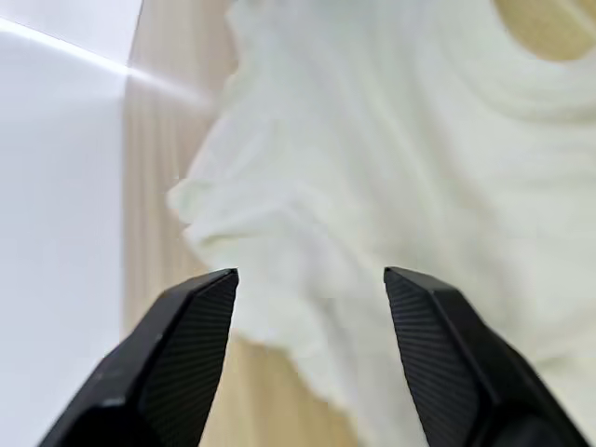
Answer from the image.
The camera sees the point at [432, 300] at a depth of 7 centimetres.
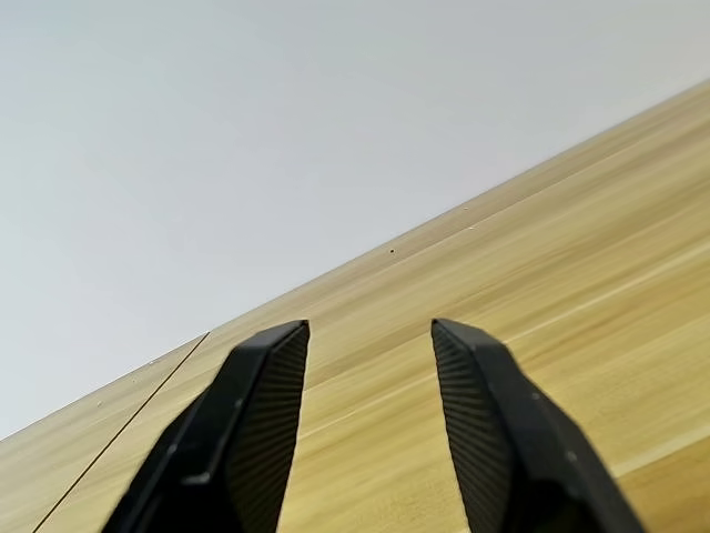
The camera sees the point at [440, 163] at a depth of 55 centimetres.
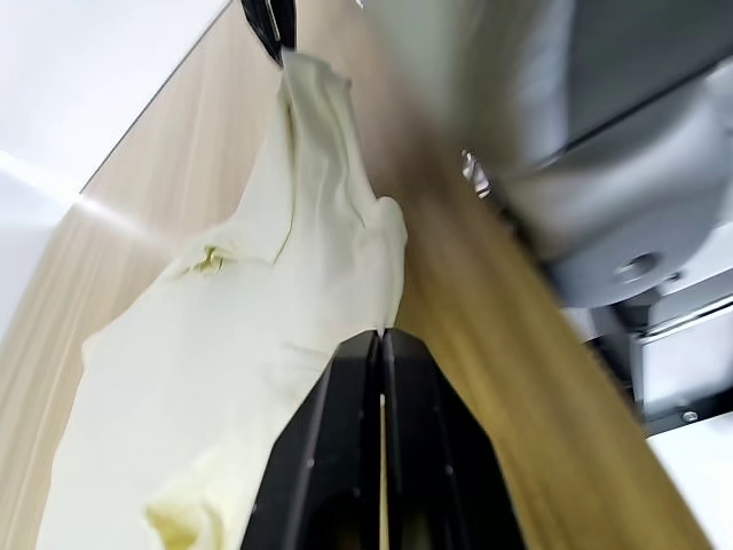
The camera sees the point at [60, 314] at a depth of 47 centimetres.
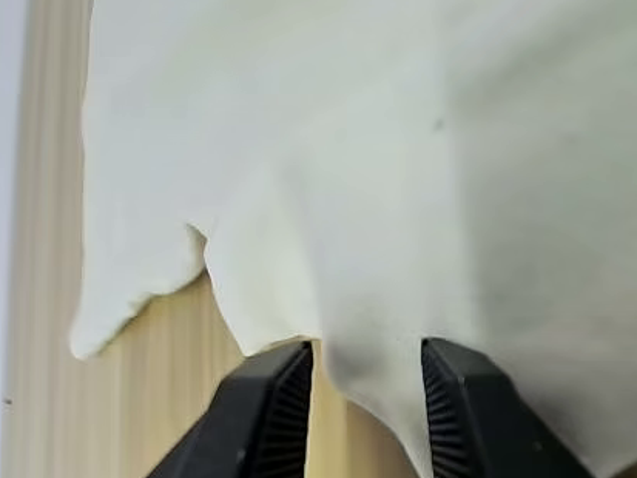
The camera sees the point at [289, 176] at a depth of 13 centimetres.
